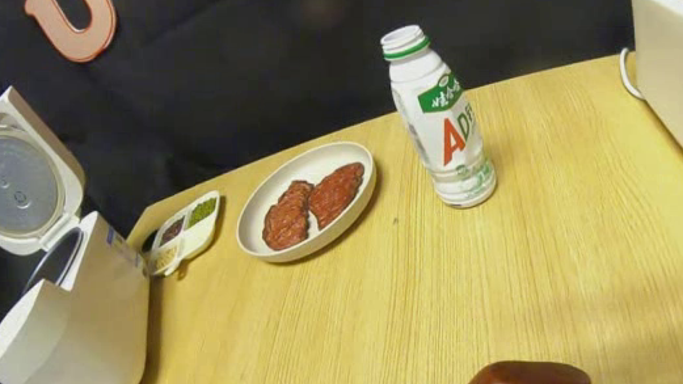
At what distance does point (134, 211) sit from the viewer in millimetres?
1157

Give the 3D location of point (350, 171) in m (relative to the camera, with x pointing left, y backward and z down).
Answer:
(-0.011, -0.533, -0.030)

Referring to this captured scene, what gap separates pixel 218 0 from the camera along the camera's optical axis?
62.9cm

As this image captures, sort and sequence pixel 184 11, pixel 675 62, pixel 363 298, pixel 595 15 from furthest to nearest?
pixel 184 11, pixel 595 15, pixel 363 298, pixel 675 62

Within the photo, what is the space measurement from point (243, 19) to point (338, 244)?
18.60 inches

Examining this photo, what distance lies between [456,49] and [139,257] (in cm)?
60.8

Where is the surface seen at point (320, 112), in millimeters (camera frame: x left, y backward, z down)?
(43, -758, -164)

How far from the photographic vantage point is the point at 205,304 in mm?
503

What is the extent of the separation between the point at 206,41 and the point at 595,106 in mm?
645

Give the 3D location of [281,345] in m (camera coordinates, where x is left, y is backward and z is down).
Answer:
(0.066, -0.381, 0.164)

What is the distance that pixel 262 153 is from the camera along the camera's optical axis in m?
0.866

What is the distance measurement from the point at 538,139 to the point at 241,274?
0.398 metres

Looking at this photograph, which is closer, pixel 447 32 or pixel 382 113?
pixel 447 32

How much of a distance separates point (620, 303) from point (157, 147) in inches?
38.03

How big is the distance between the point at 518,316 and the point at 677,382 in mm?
130

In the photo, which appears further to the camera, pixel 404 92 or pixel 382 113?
pixel 382 113

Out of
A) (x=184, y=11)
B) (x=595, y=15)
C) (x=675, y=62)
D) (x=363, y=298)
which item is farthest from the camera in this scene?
(x=184, y=11)

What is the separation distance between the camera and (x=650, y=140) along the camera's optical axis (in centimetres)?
33.1

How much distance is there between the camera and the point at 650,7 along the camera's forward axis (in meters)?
0.259

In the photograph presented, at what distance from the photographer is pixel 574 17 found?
19.57 inches

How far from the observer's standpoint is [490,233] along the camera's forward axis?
0.353m

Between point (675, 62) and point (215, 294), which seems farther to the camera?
point (215, 294)

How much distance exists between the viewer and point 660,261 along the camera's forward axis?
237 mm
